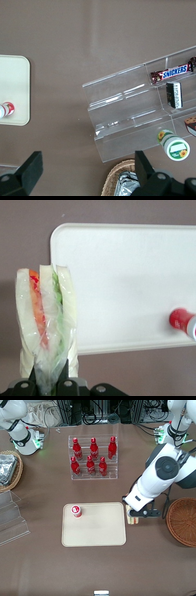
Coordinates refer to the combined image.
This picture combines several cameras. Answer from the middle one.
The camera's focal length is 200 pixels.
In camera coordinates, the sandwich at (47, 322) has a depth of 13.5 centimeters.
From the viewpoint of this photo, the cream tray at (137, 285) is 45.1 centimeters away.
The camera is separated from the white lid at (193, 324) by 41.8 centimeters.
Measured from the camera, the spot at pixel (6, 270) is 38.4 centimeters away.
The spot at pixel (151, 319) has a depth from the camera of 47.5 centimeters.
